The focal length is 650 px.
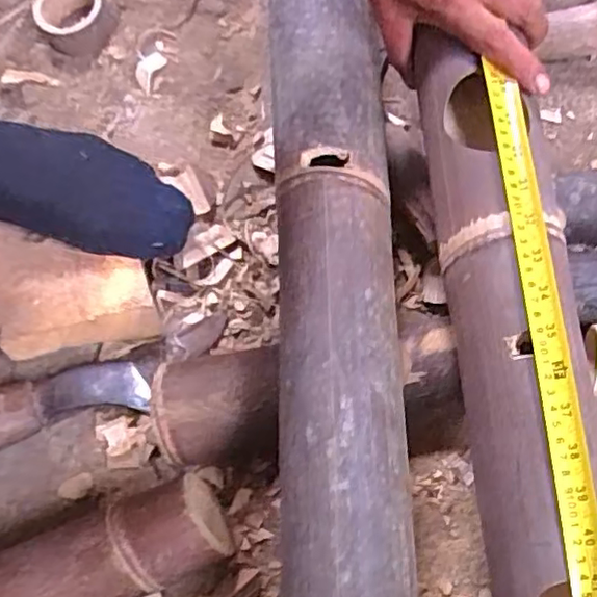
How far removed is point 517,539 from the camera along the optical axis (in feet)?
1.159

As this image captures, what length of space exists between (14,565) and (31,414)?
0.118 metres

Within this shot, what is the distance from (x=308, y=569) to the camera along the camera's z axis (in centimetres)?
37.1

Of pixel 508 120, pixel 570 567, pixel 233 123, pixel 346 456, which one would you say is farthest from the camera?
pixel 233 123

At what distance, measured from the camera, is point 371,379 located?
16.30 inches

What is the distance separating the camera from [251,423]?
0.481 meters

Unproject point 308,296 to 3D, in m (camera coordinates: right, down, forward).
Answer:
(0.010, 0.001, 0.443)

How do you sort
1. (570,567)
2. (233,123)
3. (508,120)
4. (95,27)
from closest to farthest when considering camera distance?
(570,567) < (508,120) < (233,123) < (95,27)

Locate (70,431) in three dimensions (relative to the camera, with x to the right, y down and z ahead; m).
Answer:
(-0.173, 0.109, 0.553)

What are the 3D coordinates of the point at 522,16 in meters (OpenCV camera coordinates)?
(0.159, -0.195, 0.462)

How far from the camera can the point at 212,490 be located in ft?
1.677

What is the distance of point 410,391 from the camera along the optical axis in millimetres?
477

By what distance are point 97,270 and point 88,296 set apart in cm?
2.5

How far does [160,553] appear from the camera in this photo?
442 mm

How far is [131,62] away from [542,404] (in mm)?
530

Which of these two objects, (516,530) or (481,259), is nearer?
(516,530)

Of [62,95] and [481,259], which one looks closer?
[481,259]

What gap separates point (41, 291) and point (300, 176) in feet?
0.725

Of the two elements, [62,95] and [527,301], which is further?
[62,95]

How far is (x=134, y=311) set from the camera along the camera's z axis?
54.3 centimetres

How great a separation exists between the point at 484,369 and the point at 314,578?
0.536ft

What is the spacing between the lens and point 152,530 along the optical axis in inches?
17.44
